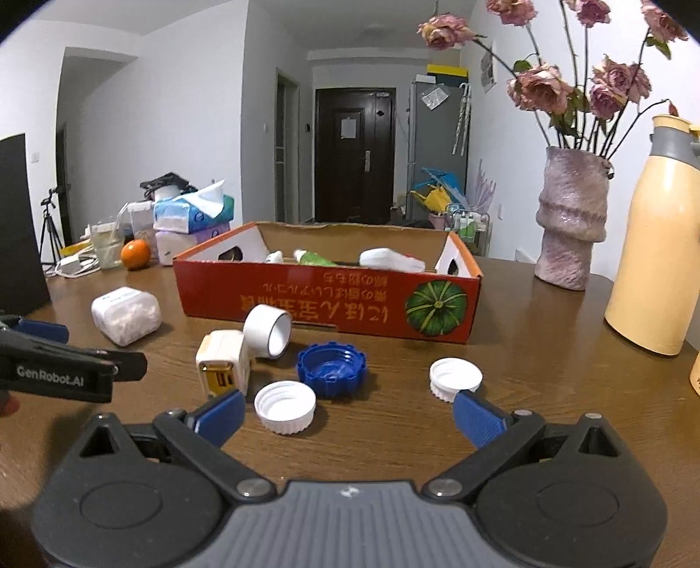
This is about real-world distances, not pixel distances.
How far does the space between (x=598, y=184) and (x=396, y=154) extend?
4401 millimetres

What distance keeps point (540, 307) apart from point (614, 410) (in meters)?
0.220

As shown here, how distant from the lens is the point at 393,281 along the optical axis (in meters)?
0.293

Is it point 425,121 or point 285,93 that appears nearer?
point 425,121

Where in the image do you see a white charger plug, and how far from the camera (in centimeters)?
[223, 363], 21.4 centimeters

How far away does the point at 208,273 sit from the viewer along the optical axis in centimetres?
32.2

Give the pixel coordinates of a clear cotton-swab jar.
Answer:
(126, 315)

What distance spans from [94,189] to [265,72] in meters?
2.367

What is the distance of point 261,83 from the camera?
252.7 centimetres

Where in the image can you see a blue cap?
(331, 369)

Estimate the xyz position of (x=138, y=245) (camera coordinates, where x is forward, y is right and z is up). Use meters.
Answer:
(0.524, -0.412, 0.136)

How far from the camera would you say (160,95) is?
2.222m

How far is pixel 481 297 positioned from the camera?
16.83 inches

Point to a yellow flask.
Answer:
(656,245)

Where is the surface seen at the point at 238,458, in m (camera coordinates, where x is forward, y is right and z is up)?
(0.183, -0.071, -0.090)

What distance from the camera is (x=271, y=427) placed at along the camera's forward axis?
0.203 metres

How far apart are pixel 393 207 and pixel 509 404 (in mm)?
4544

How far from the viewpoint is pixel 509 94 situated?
1.451 feet

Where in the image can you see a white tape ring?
(268, 331)

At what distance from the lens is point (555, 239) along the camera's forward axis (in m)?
0.470

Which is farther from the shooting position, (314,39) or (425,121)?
(314,39)

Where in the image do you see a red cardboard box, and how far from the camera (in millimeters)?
(306,297), 316 millimeters

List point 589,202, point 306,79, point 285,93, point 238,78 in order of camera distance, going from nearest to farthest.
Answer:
point 589,202
point 238,78
point 285,93
point 306,79
